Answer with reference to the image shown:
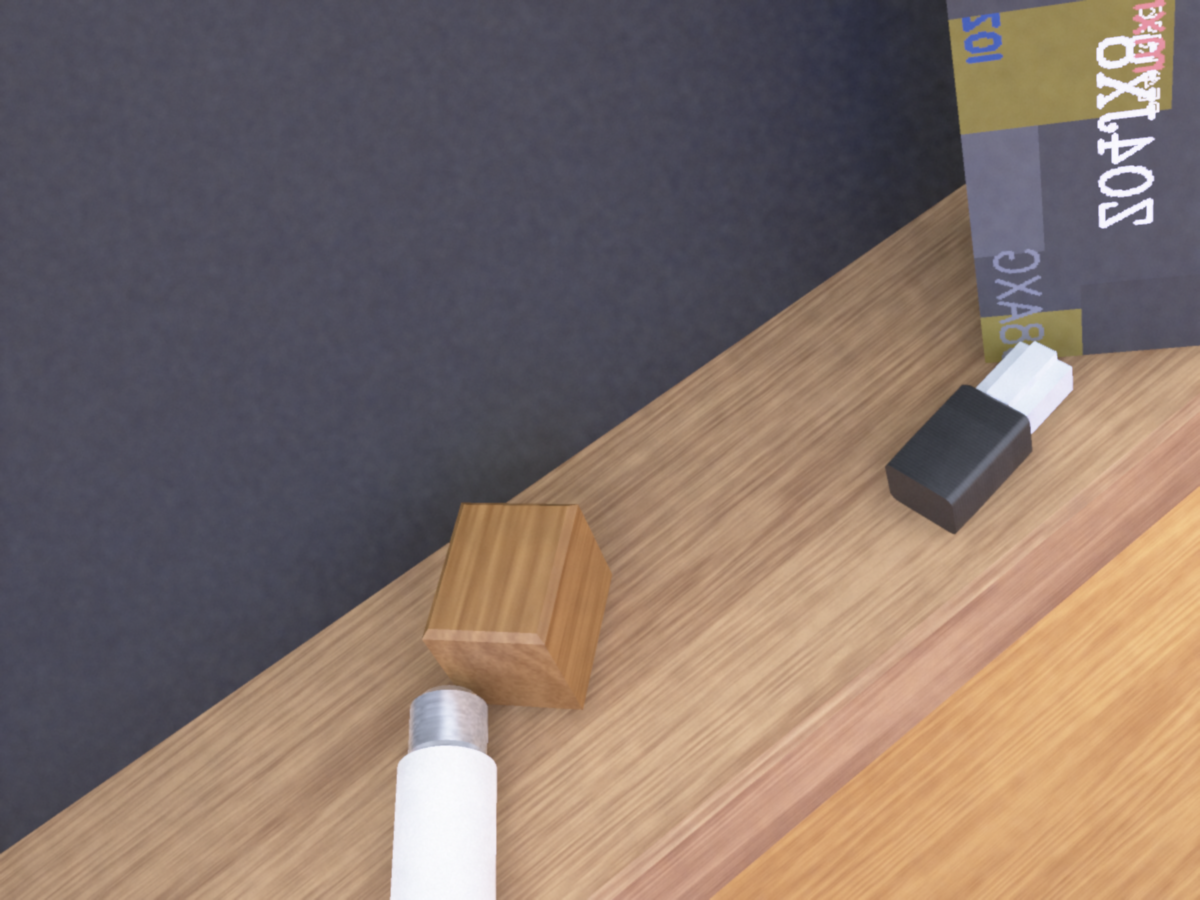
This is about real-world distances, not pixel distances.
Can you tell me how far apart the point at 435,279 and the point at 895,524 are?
0.10 meters

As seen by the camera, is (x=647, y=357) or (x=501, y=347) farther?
(x=647, y=357)

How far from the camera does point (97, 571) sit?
0.27 meters

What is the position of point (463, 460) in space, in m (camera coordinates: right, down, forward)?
(-0.027, 0.002, 0.299)

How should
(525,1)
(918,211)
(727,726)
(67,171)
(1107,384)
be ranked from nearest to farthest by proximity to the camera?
(67,171) < (525,1) < (727,726) < (1107,384) < (918,211)

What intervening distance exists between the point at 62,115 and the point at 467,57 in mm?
64

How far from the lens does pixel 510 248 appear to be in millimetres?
273

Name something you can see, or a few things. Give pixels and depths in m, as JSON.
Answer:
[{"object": "plug", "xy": [978, 437], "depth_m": 0.278}]

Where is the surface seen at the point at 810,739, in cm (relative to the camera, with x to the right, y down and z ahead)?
(3.7, 5.1, 26.8)

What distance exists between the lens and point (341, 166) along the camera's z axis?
0.797ft

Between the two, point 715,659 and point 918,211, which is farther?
point 918,211

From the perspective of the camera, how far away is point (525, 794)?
273 mm

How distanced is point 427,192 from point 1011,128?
9.7cm

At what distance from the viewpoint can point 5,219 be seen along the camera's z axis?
0.714 ft

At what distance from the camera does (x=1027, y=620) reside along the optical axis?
29.4 cm

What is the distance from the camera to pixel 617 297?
0.29 meters

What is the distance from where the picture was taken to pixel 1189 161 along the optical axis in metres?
0.25

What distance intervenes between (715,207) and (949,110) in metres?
0.06
